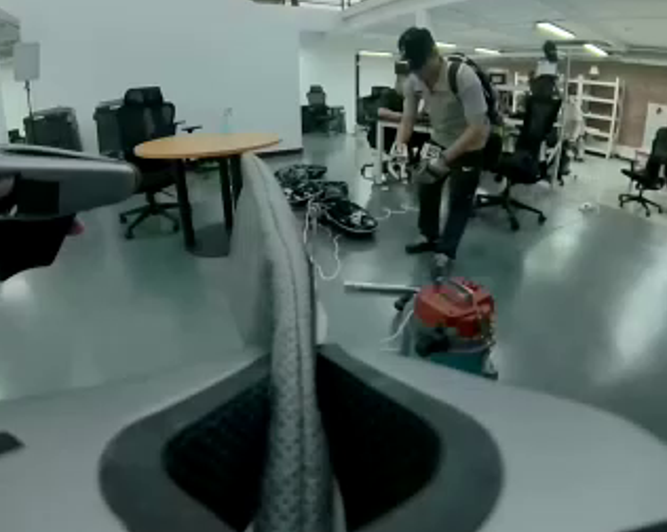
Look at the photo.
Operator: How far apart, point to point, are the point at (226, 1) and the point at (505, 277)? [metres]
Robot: 4.68 metres
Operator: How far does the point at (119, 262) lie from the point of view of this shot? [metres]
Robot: 1.98 metres
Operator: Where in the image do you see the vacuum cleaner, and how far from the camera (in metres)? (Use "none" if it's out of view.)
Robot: (448, 317), 0.97 metres
